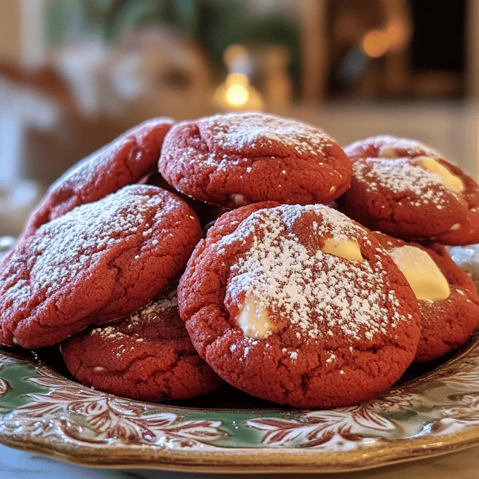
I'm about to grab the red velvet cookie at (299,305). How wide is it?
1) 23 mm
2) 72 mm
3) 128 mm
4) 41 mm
2
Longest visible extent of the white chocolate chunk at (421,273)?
24 mm
